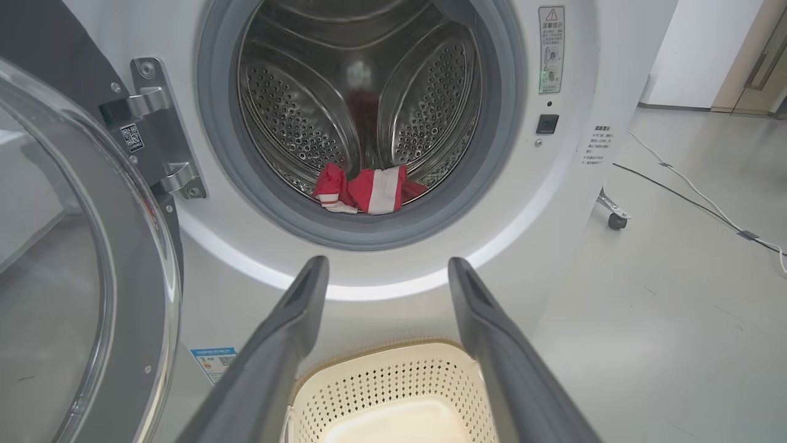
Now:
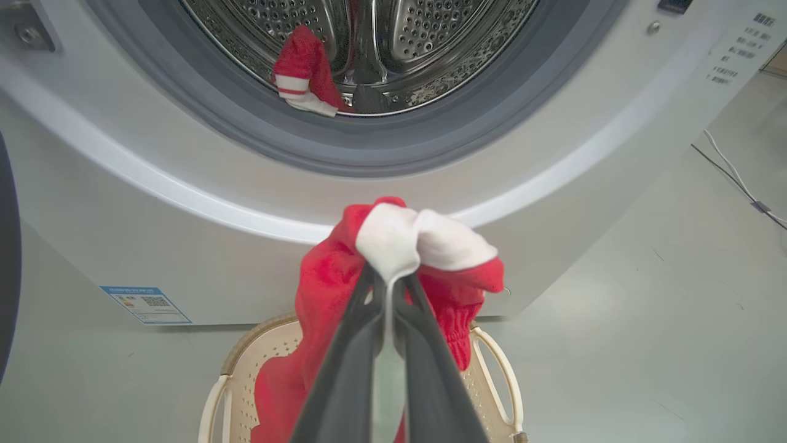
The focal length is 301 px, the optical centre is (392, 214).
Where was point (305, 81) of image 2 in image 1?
[336, 195]
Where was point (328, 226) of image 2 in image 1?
[364, 287]
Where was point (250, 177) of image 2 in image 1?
[308, 258]
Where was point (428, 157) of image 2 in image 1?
[420, 233]
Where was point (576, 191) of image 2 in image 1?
[532, 245]
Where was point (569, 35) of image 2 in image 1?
[488, 155]
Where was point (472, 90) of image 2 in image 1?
[441, 189]
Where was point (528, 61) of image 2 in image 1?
[468, 171]
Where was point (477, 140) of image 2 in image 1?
[450, 219]
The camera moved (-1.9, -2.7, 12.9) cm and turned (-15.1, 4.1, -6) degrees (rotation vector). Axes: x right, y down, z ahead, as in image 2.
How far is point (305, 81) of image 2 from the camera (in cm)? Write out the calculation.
Same point in image 1: (336, 195)
Lens distortion: small
Corrected for the turn = (336, 195) rotated by (15.1, -4.1, 6) degrees = (316, 104)
Shift in y = 104 − 81 = 23 px
Pixels from centre = 104 − 214 = -110 px
Depth = (focal length × move down − pixels from centre × move ahead) / shift = (301 × (-2.7) − (-110) × 12.9) / 23 = (-812.7 − (-1419)) / 23 = 606.3 / 23 = 26.4 cm
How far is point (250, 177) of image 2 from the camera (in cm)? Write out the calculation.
Same point in image 1: (308, 258)
Lens distortion: small
Corrected for the turn = (308, 258) rotated by (15.1, -4.1, 6) degrees = (284, 168)
Shift in x = 284 − 250 = 34 px
Pixels from centre = 284 − 392 = -108 px
Depth = (focal length × move right − pixels from centre × move ahead) / shift = (301 × (-1.9) − (-108) × 12.9) / 34 = (-571.9 − (-1393.2)) / 34 = 821.3 / 34 = 24.2 cm
